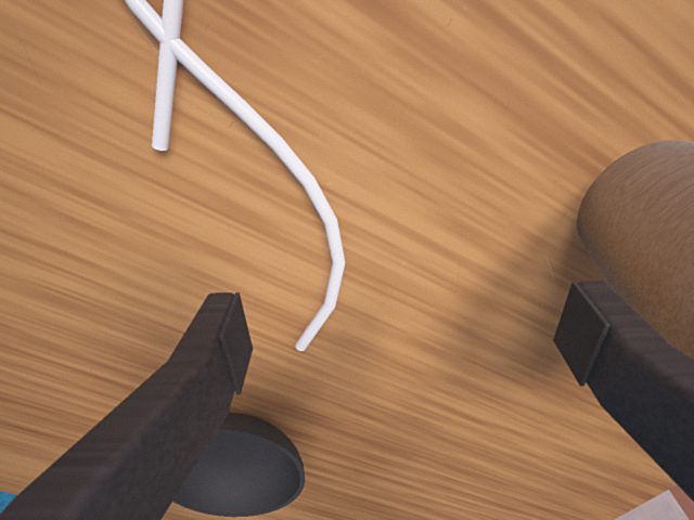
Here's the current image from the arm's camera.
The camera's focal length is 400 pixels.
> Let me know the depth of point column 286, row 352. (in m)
0.232 m.
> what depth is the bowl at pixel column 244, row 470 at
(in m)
0.284 m.
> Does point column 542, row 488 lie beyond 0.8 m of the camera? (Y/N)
N.
